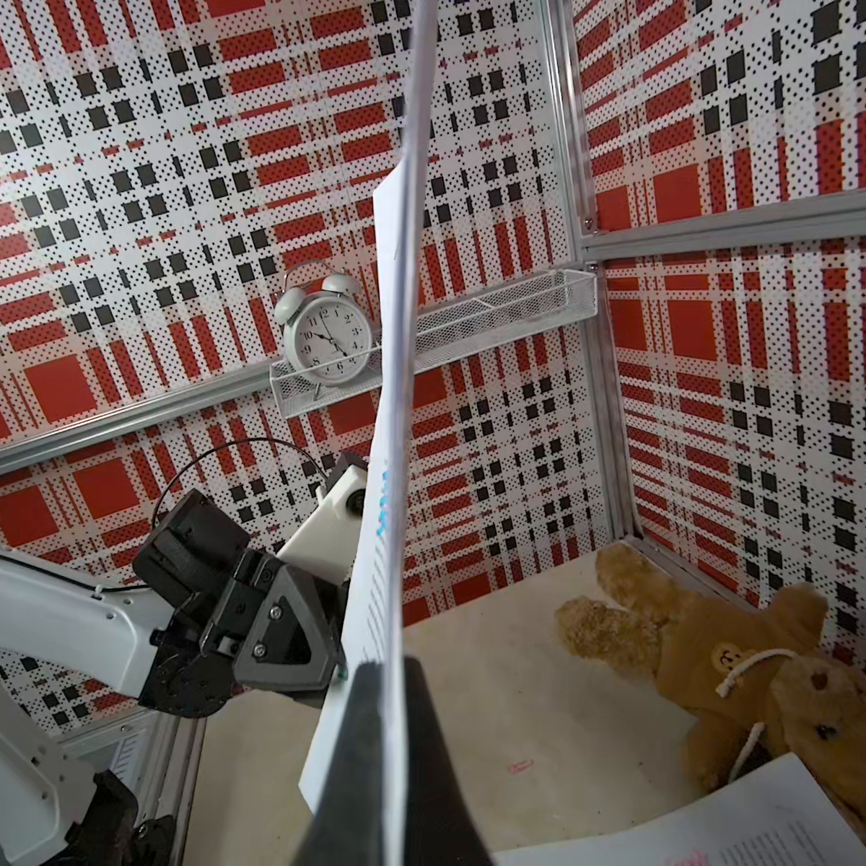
The width of the alarm clock is 4 inches.
The range from the camera to the alarm clock is 24 inches.
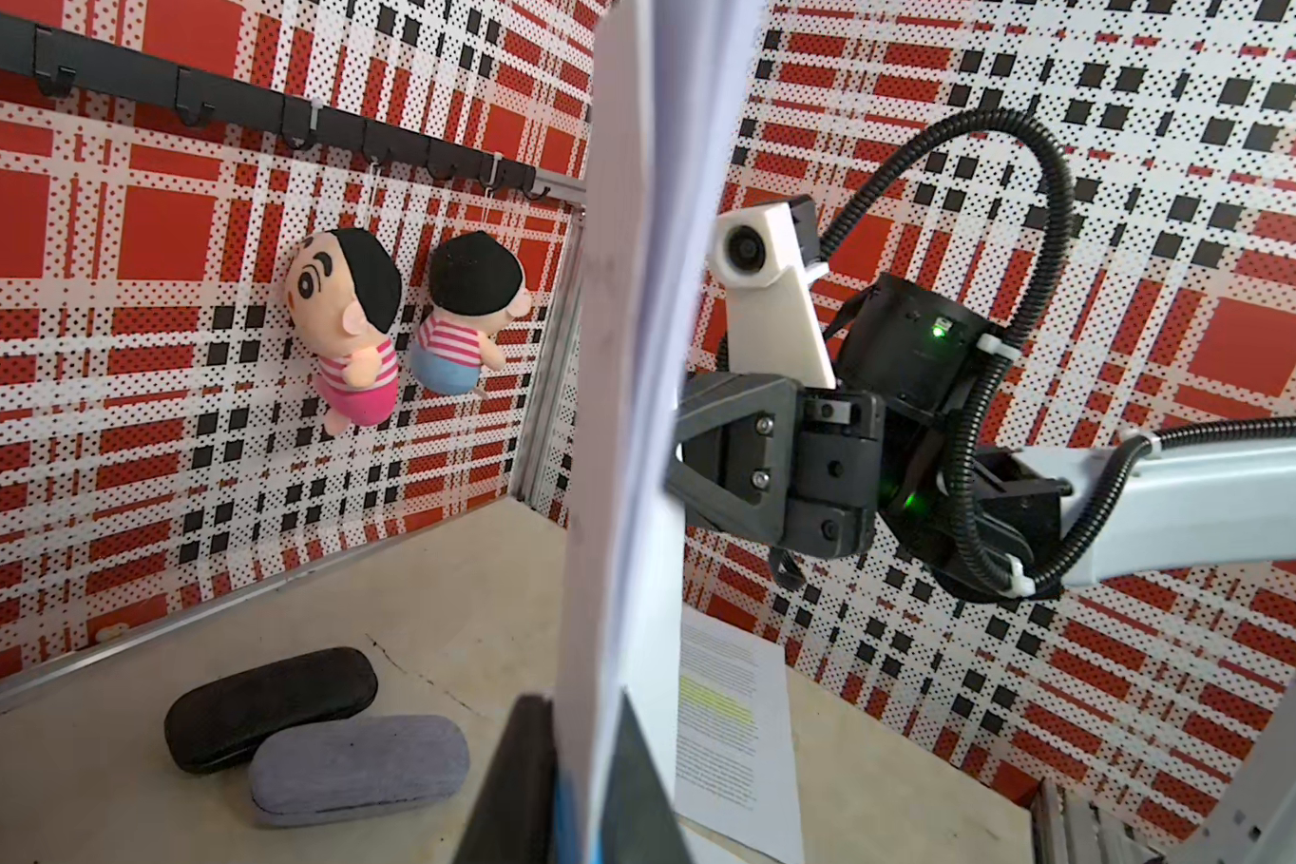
The range from the camera to the grey case is 19 inches.
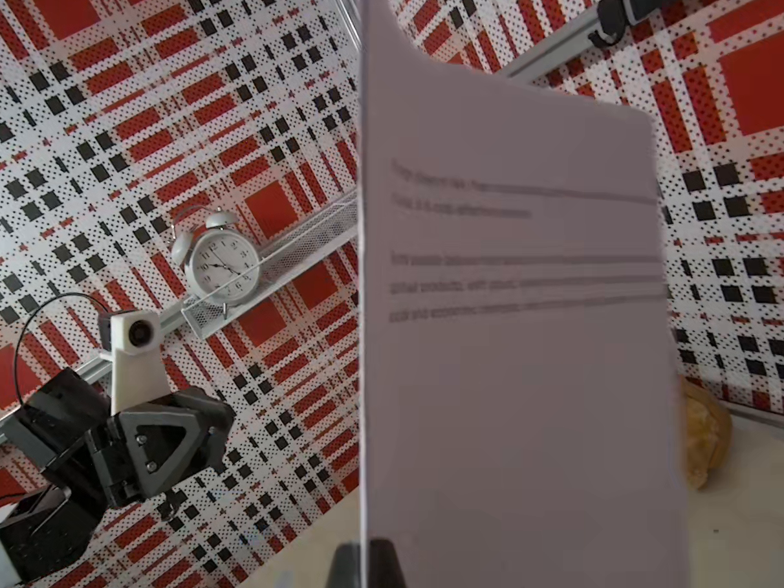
The range from the camera to the alarm clock is 26 inches.
